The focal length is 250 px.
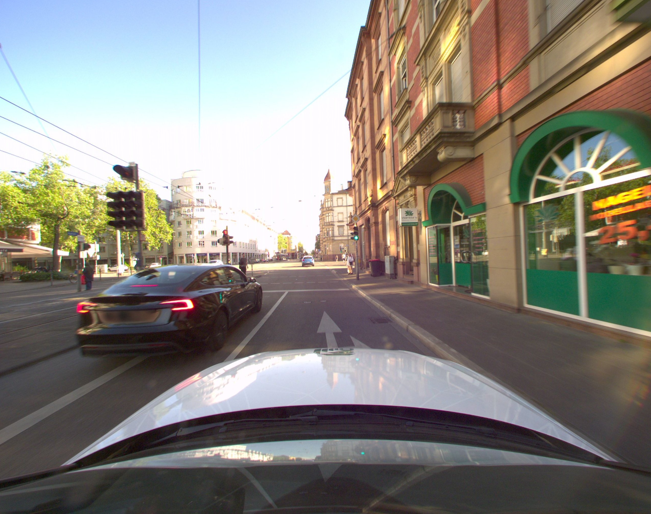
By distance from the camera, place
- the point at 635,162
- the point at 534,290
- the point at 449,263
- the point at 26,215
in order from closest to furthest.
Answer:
the point at 635,162 < the point at 534,290 < the point at 449,263 < the point at 26,215

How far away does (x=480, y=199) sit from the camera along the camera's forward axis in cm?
646

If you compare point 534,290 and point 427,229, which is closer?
point 534,290

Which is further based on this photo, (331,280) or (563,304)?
(331,280)

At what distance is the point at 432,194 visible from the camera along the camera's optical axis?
8.25 meters

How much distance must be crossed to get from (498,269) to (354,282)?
25.4 feet

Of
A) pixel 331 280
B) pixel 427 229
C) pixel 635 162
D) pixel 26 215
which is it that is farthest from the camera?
pixel 26 215

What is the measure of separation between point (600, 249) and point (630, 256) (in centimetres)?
37

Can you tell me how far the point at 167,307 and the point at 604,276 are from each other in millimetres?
6620

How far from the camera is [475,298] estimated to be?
263 inches

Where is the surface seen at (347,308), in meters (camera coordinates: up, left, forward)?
(-1.49, -0.65, 7.21)

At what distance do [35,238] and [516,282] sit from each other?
41714 mm

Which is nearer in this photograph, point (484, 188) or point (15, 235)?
point (484, 188)

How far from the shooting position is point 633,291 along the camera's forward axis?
11.4 ft

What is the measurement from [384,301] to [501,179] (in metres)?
4.38

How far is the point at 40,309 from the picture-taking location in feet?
26.8

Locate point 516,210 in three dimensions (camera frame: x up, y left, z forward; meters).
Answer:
(1.02, -4.25, 5.36)

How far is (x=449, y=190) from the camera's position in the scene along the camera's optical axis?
7.29m

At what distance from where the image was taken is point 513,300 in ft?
17.8

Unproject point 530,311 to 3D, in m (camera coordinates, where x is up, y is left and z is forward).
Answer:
(-1.12, -4.27, 5.04)

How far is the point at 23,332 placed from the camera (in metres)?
5.38

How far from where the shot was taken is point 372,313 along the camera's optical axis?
651cm

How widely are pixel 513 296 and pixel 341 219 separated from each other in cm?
6050
